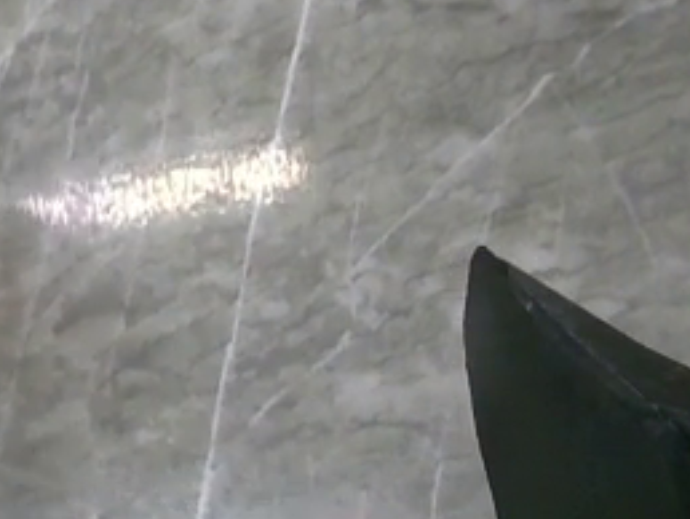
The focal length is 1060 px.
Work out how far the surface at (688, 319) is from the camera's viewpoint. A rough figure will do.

about 0.34 m

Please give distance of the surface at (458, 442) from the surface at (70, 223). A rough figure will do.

about 0.15 m

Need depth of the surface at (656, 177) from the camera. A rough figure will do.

about 0.34 m

